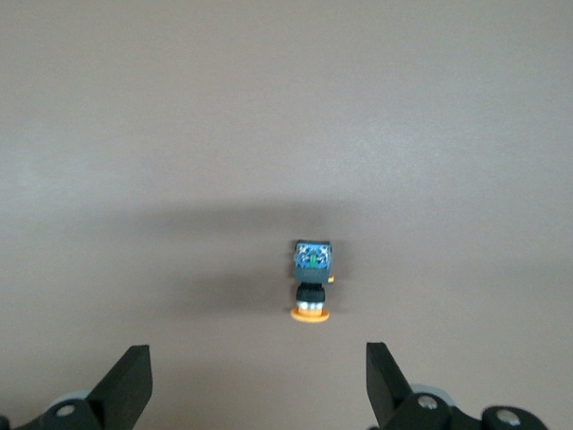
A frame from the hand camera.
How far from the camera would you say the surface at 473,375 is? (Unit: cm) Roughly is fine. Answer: Estimated at 37 centimetres.
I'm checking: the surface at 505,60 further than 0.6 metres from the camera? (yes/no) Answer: No.
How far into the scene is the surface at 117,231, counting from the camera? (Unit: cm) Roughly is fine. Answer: Around 39 centimetres.
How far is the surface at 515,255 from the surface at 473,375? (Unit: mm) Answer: I get 129 millimetres.
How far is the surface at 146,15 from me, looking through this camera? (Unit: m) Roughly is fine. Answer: Looks like 0.37 metres.
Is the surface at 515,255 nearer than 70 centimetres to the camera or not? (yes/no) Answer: Yes.
